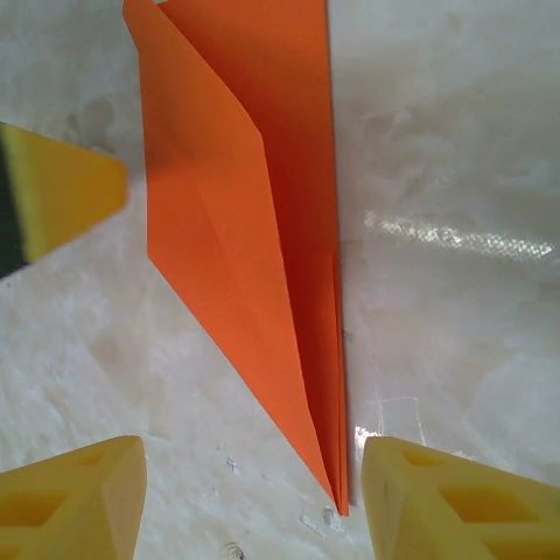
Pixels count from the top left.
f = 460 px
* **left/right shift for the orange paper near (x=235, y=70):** 7 millimetres left
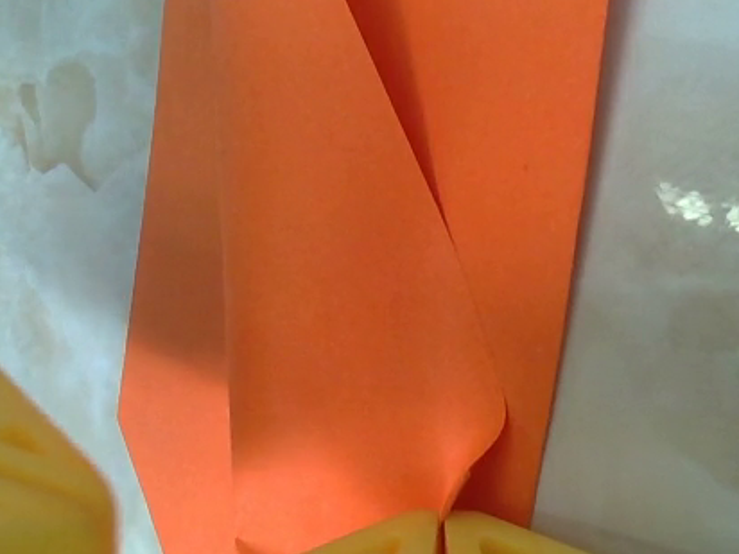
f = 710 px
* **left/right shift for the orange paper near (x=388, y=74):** 8 millimetres left
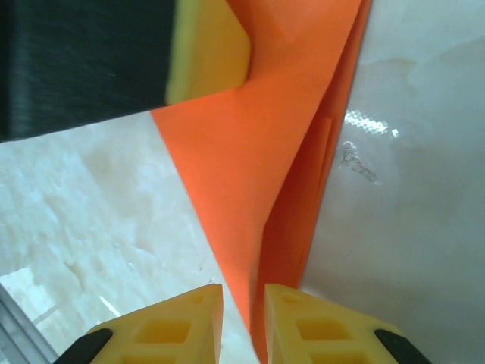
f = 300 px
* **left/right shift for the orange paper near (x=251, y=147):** 3 millimetres right
